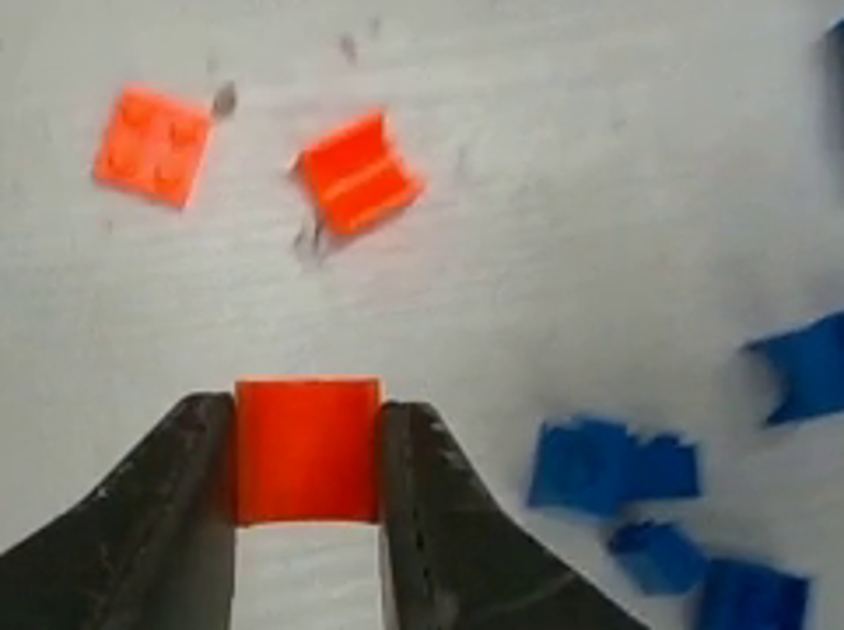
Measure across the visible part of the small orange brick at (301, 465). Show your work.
Actual span ≈ 1.6 cm
Endpoints: (301, 379), (301, 523)
Apparent span = 523 − 379 = 144 px
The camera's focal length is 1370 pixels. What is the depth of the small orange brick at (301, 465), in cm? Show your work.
Depth = focal length × actual span / apparent span = 1370 × 1.6 / 144 = 15.2 cm
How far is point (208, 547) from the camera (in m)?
0.139
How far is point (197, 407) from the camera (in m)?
0.143
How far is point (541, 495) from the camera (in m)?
0.230
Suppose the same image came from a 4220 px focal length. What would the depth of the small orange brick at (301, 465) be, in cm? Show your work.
Depth = focal length × actual span / apparent span = 4220 × 1.6 / 144 = 46.9 cm
